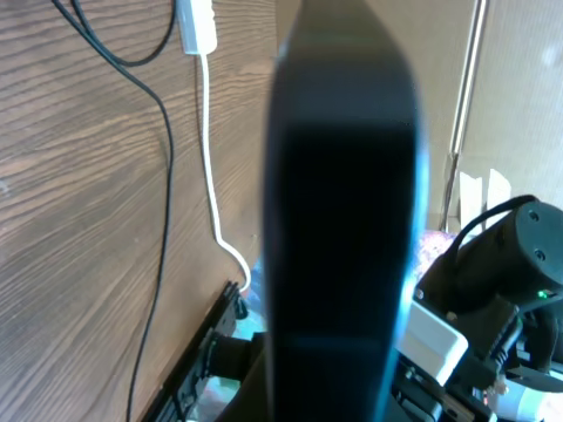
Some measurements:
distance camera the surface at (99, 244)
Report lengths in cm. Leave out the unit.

39.5

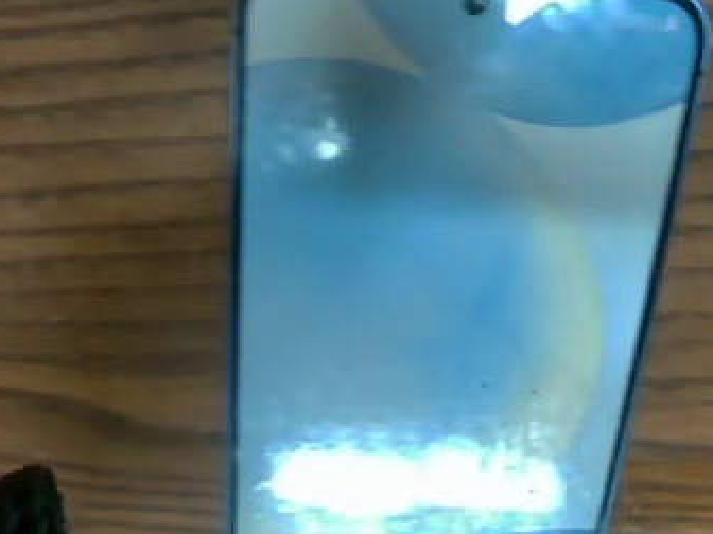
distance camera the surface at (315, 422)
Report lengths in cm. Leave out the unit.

12.8

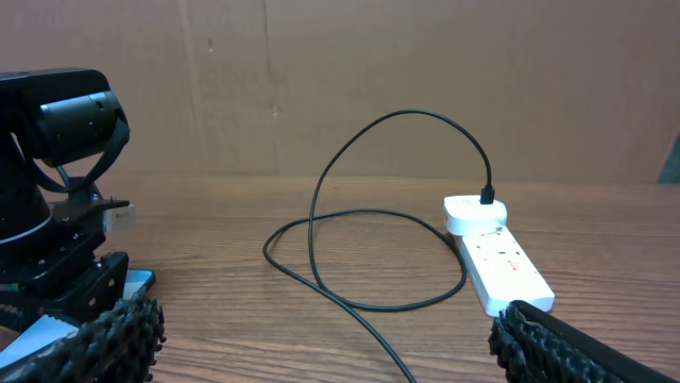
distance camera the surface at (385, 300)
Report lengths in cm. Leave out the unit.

34.8

